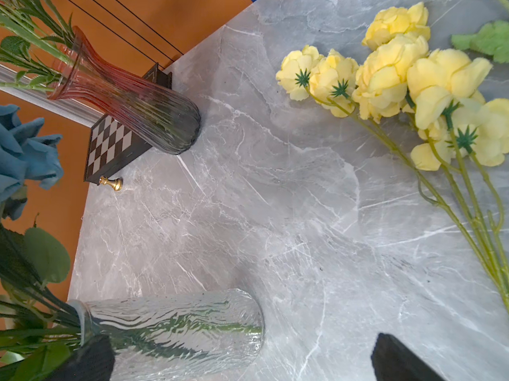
Moving straight along its axis, the tool tip reaches the level of the red-tinted ribbed vase at pixel (132, 97) after 37.1 cm.
With respect to the fingers, the red-tinted ribbed vase at pixel (132, 97) is located on the left.
The gripper, to aim squarely at the red-tinted ribbed vase at pixel (132, 97), must move in the image up.
